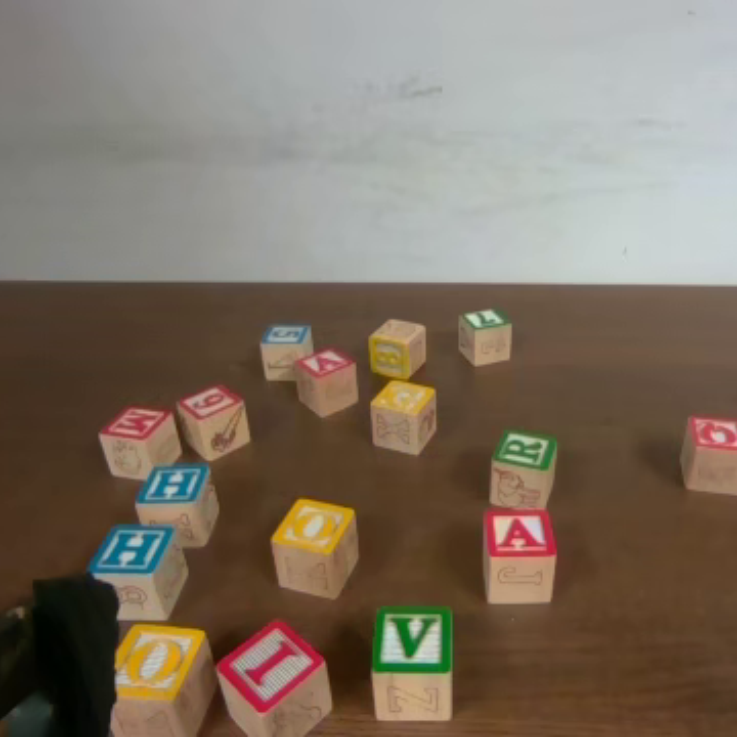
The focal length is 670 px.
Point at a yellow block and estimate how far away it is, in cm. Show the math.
Position in the image: (316, 521)
Edge pixels: (285, 519), (343, 532)
Size in pixels = √((343 − 285)² + (532 − 519)²) = 59 px
True size ≈ 2.9 cm
Distance from the camera = focal length × true size ÷ size in pixels = 670 × 2.9 ÷ 59 = 32.9 cm
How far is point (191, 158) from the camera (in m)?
0.578
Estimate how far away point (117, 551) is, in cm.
29.3
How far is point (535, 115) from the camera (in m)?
0.549
